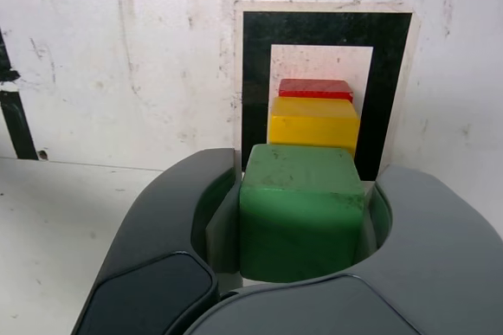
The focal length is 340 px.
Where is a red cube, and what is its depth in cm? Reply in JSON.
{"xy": [315, 88], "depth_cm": 18.7}
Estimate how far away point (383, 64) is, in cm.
20.5
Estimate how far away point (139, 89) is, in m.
0.237
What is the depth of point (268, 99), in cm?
22.6
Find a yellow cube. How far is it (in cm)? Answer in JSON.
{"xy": [313, 123], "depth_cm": 15.0}
